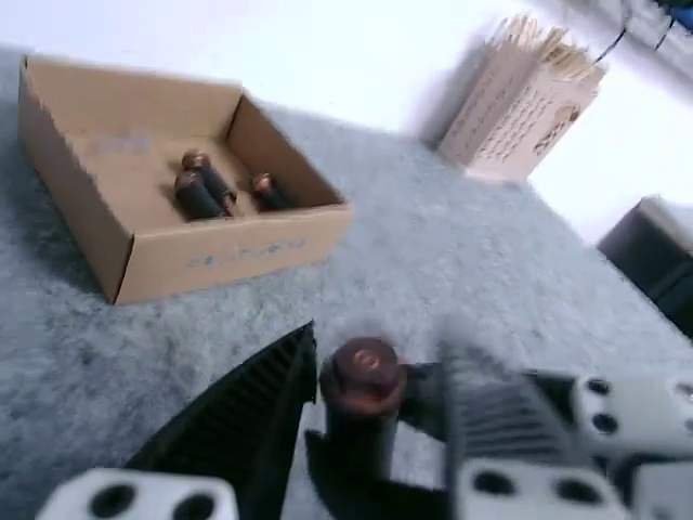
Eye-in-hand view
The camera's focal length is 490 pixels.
| greater camera distance (pixel column 172, row 39, pixel column 291, row 414) | pixel column 172, row 39 |
| farthest of pixel column 301, row 228 and the dark cylindrical sleeve at column 357, row 441 | pixel column 301, row 228 |
| distance from camera to pixel column 185, row 303 | 10 inches |
| pixel column 337, row 21 z-depth | 19 inches |
| range to pixel column 40, row 388 | 8 inches |
